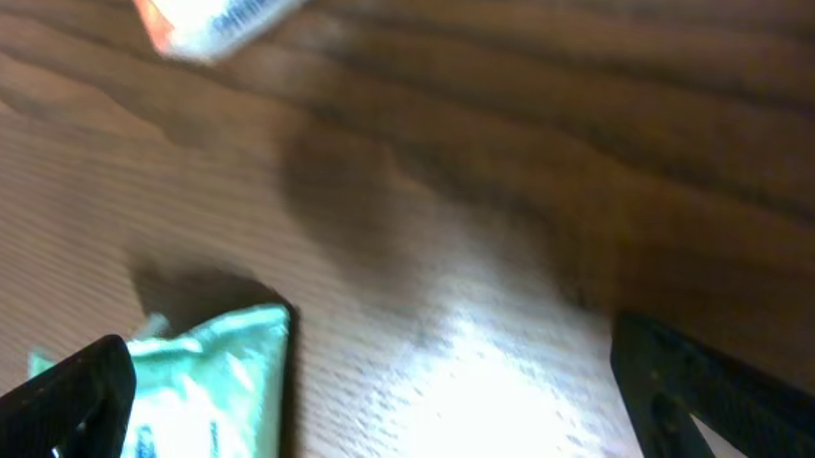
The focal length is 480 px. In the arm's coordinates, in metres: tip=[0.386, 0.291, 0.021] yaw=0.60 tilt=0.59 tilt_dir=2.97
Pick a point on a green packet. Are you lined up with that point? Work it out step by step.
Green packet: at (210, 372)
Spot straight below the gripper: (409, 325)
Error right in the image ≈ -0.047 m
Error up in the image ≈ -0.014 m
Image right, in the arm's axes = (cos(yaw), sin(yaw)) = (cos(0.60), sin(0.60)) = (0.825, 0.565)
Image up, in the arm's axes = (-sin(yaw), cos(yaw)) = (-0.565, 0.825)
Move = error right × image right + error up × image up = -0.047 × (0.825, 0.565) + (-0.014) × (-0.565, 0.825) = (-0.031, -0.038) m
New position = tip + move = (0.386, 0.291) + (-0.031, -0.038) = (0.355, 0.253) m
Distance to move = √((-0.031)² + (-0.038)²) = 0.049 m
Lined up (within 0.02 m)? 0.049 ≥ 0.02, so no
